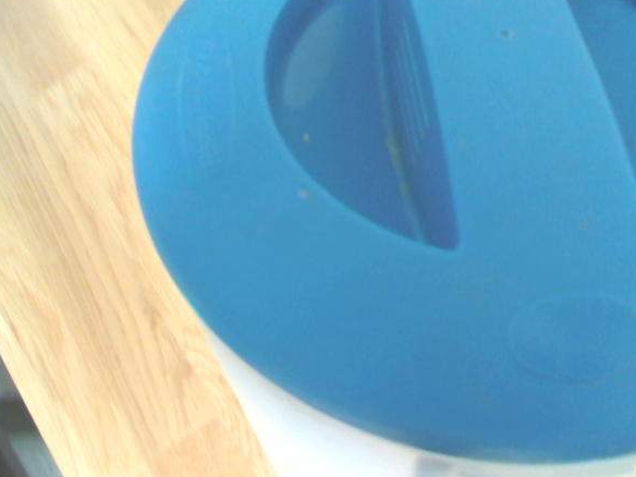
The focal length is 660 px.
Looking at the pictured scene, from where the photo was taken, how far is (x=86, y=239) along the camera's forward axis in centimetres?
42.1

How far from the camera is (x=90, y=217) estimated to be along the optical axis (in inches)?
16.69

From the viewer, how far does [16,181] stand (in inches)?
17.29

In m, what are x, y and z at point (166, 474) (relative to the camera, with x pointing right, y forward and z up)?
(-0.084, 0.365, -0.130)

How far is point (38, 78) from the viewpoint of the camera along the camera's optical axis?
453 millimetres

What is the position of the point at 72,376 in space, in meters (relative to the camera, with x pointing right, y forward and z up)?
(-0.145, 0.391, -0.082)

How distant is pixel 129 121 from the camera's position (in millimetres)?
432

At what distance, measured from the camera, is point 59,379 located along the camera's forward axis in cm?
39.2

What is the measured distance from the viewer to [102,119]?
17.20 inches

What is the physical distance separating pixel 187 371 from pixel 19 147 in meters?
0.20

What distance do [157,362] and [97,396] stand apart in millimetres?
40

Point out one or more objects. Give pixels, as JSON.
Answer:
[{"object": "blue lid", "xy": [419, 215]}]

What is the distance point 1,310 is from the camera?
0.41m

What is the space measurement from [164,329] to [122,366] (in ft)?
0.11

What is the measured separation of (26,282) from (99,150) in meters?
0.10
